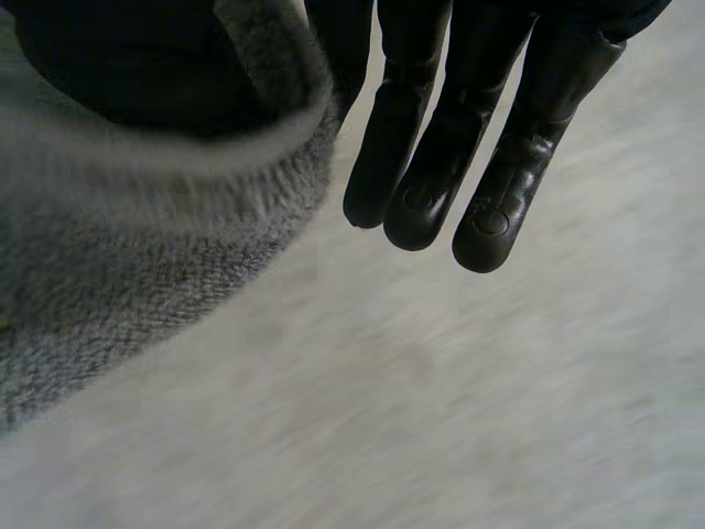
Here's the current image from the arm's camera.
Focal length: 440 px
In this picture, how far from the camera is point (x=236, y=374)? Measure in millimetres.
Estimated at 524 millimetres.
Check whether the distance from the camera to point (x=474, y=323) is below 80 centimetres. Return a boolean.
True
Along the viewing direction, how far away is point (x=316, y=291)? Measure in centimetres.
56.0 centimetres or so.
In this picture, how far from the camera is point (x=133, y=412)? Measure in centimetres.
The depth is 49.8 centimetres.
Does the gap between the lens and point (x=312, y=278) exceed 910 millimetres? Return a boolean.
False
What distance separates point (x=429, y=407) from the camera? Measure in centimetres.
Looks like 55.4 centimetres.
